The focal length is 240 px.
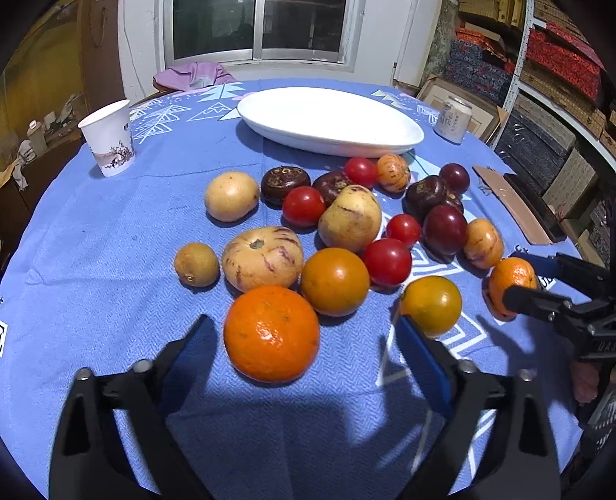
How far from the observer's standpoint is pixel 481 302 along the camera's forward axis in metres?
0.148

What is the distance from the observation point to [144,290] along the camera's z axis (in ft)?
0.430

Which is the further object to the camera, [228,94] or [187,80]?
[187,80]

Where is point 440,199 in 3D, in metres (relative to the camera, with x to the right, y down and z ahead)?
(0.115, -0.046, 0.173)

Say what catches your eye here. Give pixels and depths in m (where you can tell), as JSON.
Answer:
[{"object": "white oval plate", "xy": [385, 148], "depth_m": 0.211}, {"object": "drink can", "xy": [452, 119], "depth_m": 0.333}, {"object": "blue tablecloth", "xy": [96, 269]}, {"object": "paper cup", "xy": [110, 139]}]

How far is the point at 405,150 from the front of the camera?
0.229m

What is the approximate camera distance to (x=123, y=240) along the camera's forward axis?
15.3 centimetres

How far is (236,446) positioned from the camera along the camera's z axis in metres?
0.082

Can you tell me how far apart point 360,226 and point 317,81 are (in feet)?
1.875

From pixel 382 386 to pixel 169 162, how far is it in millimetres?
292

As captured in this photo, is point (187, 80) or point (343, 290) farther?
point (187, 80)

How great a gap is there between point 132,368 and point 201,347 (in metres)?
0.038

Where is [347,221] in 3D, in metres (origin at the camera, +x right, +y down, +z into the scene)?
(0.025, -0.019, 0.139)

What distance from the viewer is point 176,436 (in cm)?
7.9

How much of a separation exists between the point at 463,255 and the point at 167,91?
4.060ft

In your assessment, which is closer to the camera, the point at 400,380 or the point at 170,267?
the point at 400,380

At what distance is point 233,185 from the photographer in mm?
162

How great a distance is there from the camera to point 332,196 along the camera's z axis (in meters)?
0.178
